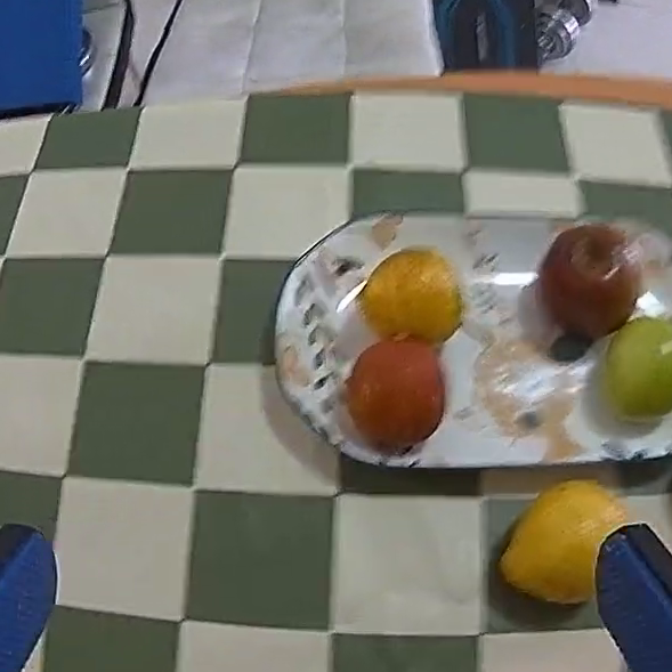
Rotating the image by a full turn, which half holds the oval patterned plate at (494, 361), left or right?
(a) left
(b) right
(b)

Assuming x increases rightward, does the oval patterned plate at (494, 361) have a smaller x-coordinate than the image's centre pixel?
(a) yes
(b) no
(b)

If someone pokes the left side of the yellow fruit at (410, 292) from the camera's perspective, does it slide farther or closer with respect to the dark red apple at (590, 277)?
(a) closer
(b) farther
(a)

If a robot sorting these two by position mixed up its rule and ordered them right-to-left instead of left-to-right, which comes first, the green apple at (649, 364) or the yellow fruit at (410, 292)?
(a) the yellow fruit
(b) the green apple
(b)

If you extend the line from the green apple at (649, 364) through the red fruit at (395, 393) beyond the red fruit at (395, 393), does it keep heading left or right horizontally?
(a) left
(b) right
(a)

